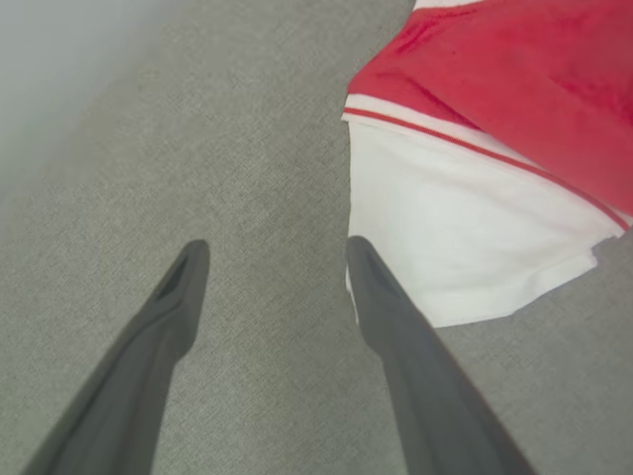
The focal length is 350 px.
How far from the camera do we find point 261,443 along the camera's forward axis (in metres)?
0.207

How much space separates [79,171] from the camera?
25.1cm

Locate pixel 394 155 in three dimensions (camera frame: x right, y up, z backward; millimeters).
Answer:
(46, 49, -209)

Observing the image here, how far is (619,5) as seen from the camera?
19.2 centimetres

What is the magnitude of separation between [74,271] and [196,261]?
0.205 metres

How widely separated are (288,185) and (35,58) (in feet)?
1.035

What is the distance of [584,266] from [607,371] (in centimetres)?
5.9

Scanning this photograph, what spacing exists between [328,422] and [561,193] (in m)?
0.180

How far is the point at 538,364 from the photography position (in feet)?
0.644

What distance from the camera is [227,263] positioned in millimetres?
219

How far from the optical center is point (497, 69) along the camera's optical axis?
7.65 inches

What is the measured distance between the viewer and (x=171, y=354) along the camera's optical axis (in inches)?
2.96

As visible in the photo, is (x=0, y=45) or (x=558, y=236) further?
(x=0, y=45)

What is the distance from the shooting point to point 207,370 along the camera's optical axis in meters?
0.214

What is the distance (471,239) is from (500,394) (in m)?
0.087

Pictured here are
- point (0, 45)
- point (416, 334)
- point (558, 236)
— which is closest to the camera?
point (416, 334)

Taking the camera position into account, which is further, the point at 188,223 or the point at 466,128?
the point at 188,223

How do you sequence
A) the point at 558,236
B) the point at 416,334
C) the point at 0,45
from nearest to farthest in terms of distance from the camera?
the point at 416,334 → the point at 558,236 → the point at 0,45

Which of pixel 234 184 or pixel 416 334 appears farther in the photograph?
pixel 234 184

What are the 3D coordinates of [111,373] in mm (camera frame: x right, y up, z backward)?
(-37, -25, -61)

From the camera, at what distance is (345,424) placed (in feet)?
0.665

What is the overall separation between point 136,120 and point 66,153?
67 mm

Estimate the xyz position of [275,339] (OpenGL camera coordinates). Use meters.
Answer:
(-0.025, -0.061, -0.210)
